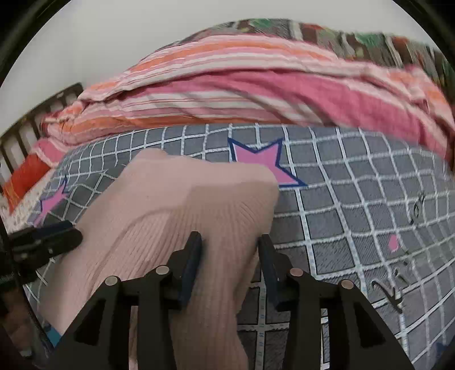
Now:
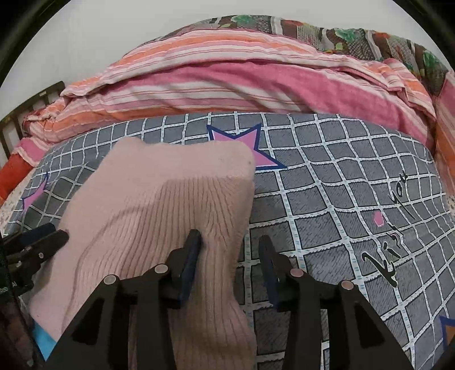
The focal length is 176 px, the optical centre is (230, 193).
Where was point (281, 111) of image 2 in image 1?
[303, 123]
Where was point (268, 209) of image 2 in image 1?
[287, 230]
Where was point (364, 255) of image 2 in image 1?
[373, 283]
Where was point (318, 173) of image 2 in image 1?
[338, 194]
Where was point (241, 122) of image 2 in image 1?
[262, 135]
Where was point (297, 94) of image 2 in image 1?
[319, 106]
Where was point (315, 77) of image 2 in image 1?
[337, 88]
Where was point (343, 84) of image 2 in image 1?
[366, 95]
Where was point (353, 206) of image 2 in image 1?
[369, 230]
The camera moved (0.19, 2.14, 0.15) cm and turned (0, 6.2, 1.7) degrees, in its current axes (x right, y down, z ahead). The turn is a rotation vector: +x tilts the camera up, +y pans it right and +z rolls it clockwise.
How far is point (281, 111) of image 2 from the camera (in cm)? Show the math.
In image 1: (303, 123)
Lens distortion: too large to triangulate
Depth ~ 27.4 cm
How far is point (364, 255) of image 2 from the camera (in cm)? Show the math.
In image 1: (373, 283)
Lens distortion: too large to triangulate
Depth ~ 11.0 cm
